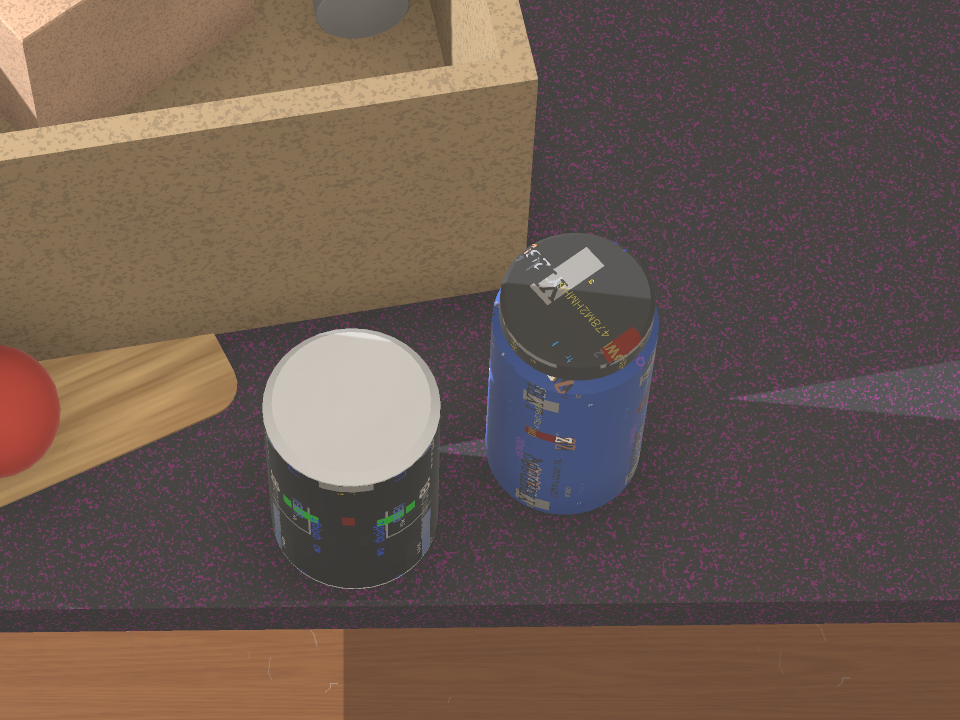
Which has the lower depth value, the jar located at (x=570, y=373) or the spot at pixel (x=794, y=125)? The jar located at (x=570, y=373)
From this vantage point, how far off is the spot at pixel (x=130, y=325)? 1.34 metres
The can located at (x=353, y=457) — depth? 1.21 metres
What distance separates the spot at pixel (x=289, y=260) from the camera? 1.32 metres
